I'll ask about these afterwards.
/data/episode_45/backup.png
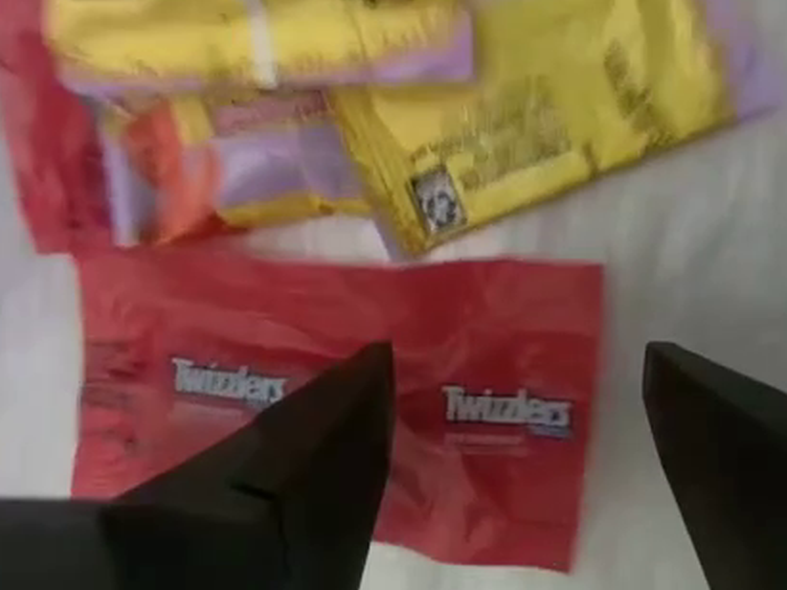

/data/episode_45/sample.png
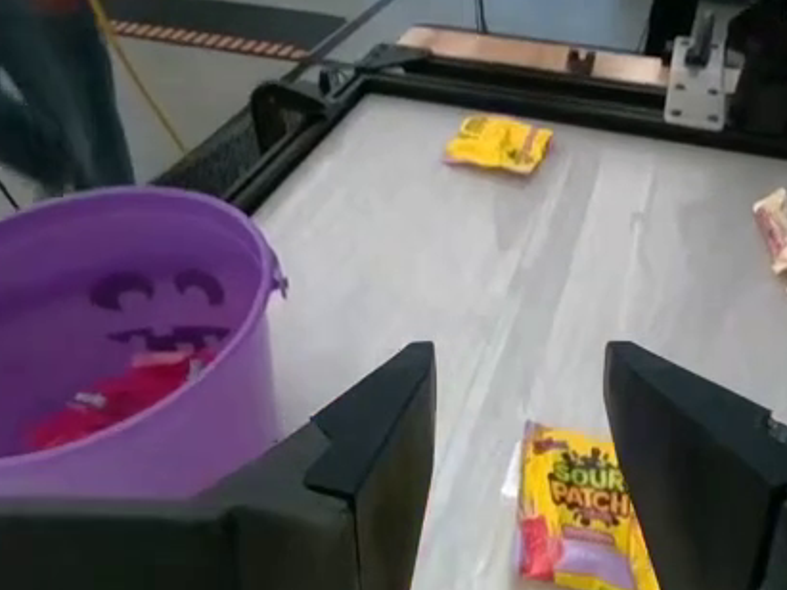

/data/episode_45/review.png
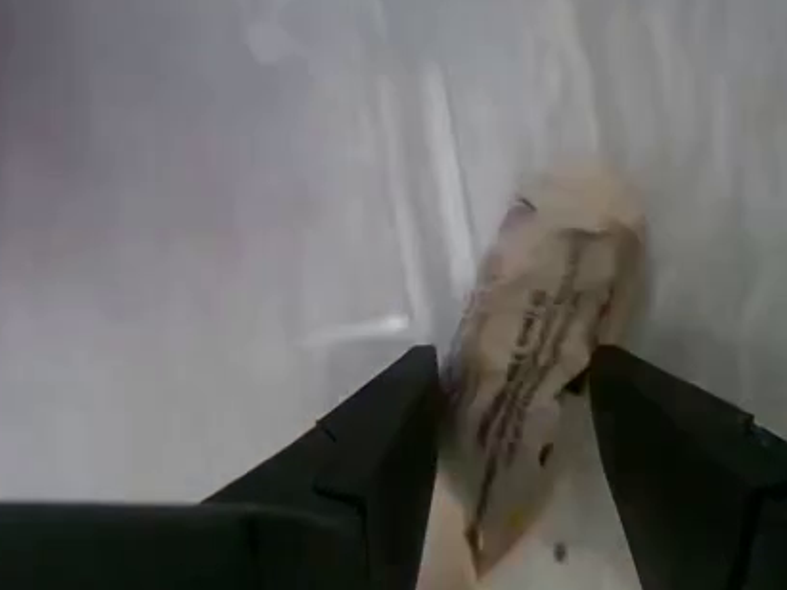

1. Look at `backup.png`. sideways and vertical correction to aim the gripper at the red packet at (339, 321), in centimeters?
3.6 left; 0.3 up
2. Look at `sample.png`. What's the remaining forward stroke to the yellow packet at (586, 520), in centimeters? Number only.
12.7
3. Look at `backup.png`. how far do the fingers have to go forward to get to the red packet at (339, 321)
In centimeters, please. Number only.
1.8
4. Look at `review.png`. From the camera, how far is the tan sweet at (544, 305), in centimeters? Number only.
10.4
